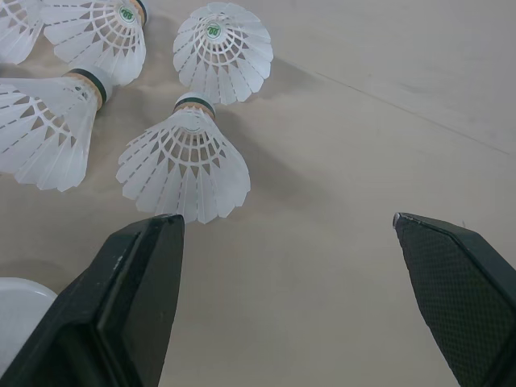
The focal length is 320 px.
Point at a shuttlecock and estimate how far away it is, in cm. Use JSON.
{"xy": [222, 50], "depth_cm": 21.1}
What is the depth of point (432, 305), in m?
0.080
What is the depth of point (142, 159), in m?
0.163
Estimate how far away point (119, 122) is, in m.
0.198
